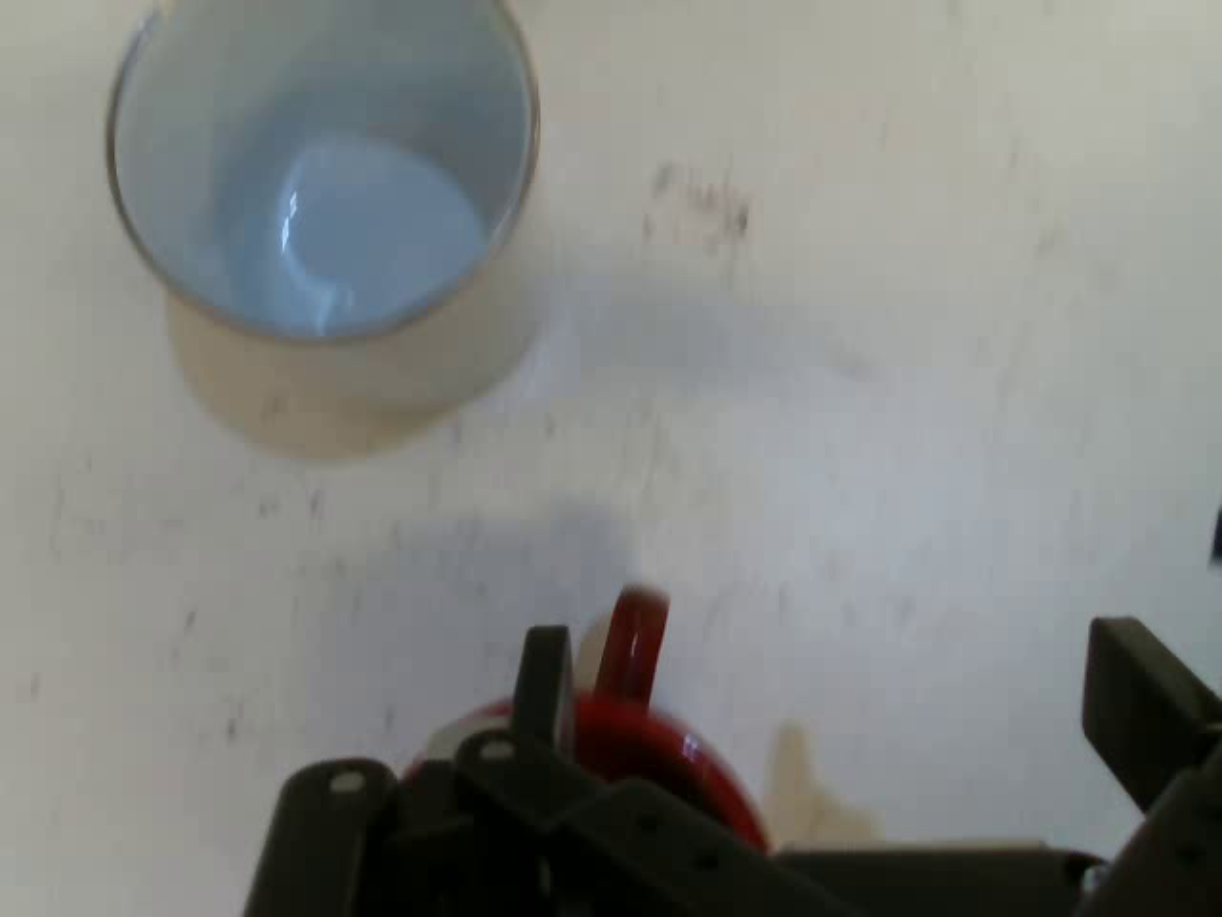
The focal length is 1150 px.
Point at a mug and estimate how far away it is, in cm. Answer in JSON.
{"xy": [319, 161], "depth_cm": 37.8}
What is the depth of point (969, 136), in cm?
38.6
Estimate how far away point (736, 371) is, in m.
0.375
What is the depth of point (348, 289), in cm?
38.1
